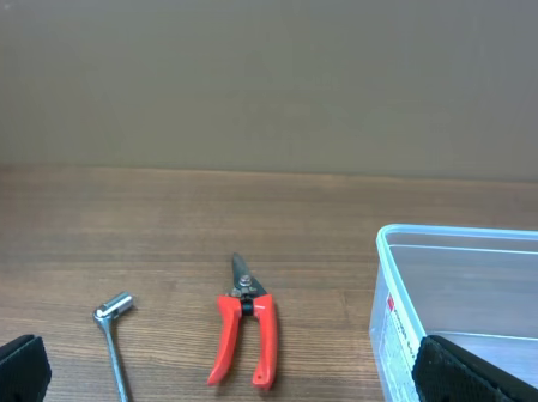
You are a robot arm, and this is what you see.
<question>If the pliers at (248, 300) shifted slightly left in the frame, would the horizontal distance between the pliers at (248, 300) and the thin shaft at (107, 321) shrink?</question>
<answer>yes</answer>
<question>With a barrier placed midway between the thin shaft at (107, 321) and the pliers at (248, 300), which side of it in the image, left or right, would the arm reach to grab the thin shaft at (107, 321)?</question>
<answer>left</answer>
